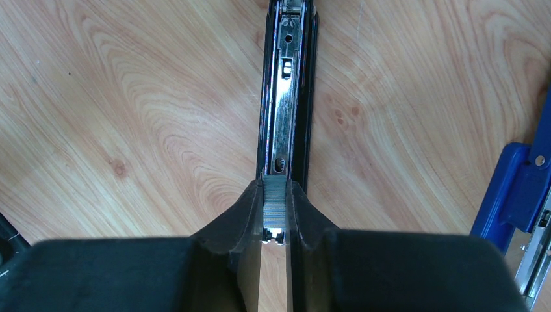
(1) From this vantage point, how far off is the spot at (222, 112) (cm)? Round it.
Solution: Close to 19 cm.
(2) How far is the spot at (467, 176) from me, looking through this camera (cm)? Round it.
Solution: Approximately 18 cm.
(3) How far back from the lens is the spot at (387, 81) (cm)? Round it.
Solution: Close to 18 cm.
